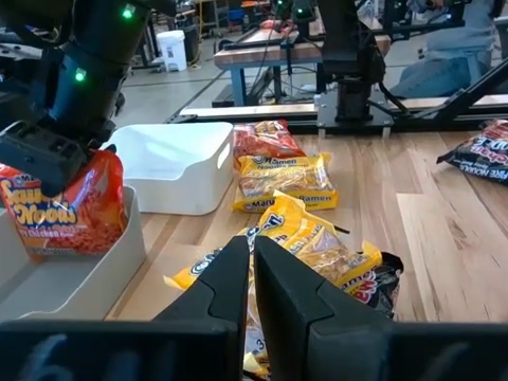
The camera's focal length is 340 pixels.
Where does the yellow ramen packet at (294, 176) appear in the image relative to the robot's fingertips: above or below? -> Above.
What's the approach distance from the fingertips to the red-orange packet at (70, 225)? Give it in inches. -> Approximately 8.9 inches.
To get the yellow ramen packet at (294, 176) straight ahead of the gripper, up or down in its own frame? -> Down.
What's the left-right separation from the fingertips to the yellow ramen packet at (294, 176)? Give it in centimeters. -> 8.1 centimeters right.
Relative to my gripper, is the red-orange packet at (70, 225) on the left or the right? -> Left.
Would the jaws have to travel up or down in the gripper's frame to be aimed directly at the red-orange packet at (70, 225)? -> Down.
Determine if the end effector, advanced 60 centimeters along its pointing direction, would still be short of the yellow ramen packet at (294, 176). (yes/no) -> No.
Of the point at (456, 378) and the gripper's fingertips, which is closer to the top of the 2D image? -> The gripper's fingertips.
